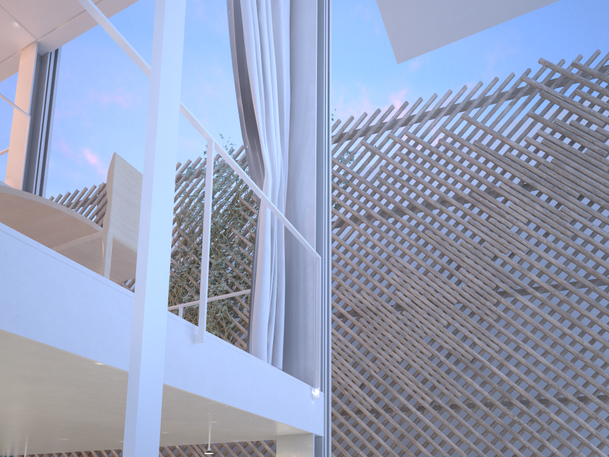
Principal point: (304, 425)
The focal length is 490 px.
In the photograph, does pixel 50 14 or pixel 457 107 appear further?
pixel 457 107

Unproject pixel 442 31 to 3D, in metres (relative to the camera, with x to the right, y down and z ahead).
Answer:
(0.88, -2.49, 3.10)

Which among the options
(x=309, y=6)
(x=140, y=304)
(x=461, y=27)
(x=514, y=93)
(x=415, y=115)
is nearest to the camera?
(x=140, y=304)

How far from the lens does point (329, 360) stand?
1895 mm

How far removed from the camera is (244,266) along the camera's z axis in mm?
4077

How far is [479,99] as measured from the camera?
368 centimetres

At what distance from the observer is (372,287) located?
373 cm

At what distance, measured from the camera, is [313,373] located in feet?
5.76

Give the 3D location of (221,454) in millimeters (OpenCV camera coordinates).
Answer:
(-656, 229, 3868)

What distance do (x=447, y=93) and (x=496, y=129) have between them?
1230 millimetres

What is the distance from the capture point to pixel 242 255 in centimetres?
414

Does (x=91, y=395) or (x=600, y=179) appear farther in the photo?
(x=600, y=179)

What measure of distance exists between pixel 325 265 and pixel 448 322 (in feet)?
6.00

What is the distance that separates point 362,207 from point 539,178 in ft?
4.09

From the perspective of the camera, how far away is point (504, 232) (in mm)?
3396

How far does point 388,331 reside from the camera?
3.57 meters

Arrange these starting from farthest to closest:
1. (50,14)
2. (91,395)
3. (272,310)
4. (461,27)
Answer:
(461,27), (50,14), (272,310), (91,395)

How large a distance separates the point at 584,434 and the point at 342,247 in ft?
9.89

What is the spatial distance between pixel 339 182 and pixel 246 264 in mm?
1005

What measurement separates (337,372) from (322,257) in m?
1.76

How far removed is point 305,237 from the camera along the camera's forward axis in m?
1.86

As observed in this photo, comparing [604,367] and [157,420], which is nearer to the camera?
[157,420]

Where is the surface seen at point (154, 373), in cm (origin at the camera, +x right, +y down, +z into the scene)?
(-8, -3, 25)
